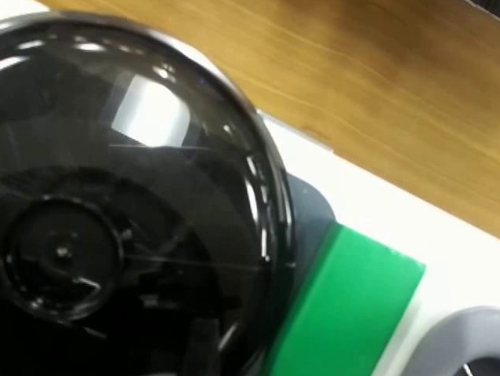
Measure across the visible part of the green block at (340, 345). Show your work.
Real size ~ 3.0 cm
Edges: (287, 320), (376, 363)
Size in the image = sqrt((376 - 287)**2 + (363 - 320)**2) = 99 px
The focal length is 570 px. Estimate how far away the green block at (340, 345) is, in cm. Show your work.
Distance = focal length * real size / size in the image = 570 * 3.0 / 99 = 17.3 cm
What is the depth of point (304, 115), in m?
0.671
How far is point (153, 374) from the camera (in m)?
0.169
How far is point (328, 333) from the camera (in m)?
0.166
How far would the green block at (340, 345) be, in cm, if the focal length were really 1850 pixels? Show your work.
Distance = focal length * real size / size in the image = 1850 * 3.0 / 99 = 56.1 cm
